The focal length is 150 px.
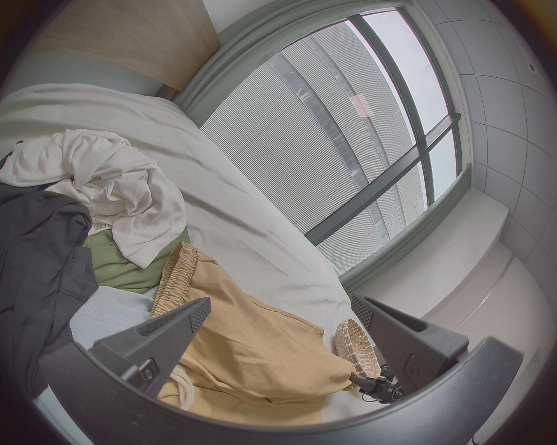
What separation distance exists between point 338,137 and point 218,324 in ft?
4.445

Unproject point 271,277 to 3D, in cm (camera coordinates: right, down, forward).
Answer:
(-2.0, 16.3, 43.7)

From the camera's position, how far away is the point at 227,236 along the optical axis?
1.272ft

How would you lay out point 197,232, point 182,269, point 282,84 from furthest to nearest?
point 282,84 → point 197,232 → point 182,269

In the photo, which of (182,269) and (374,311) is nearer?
(374,311)

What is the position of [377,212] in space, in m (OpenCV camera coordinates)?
(1.018, -0.105, 1.390)

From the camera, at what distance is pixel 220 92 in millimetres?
704

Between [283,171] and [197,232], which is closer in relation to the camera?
[197,232]

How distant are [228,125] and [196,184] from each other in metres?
0.756

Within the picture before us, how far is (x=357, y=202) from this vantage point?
4.386ft

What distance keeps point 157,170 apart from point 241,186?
1.838 ft

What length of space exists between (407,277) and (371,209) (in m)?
1.098

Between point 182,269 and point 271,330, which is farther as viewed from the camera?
point 271,330

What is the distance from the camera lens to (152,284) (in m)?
0.158

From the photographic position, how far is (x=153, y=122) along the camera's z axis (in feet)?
1.240

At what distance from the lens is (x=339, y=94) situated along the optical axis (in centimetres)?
89.8

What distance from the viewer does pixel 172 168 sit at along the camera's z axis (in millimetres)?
350

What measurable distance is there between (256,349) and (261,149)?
112.6 centimetres

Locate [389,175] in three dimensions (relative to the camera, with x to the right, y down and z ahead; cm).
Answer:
(108.3, -45.9, 123.8)

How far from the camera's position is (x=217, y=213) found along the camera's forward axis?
0.414 m

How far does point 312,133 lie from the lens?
1037mm

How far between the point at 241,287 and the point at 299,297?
26.1 cm

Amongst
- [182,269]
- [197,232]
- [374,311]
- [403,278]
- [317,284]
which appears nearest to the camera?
[374,311]
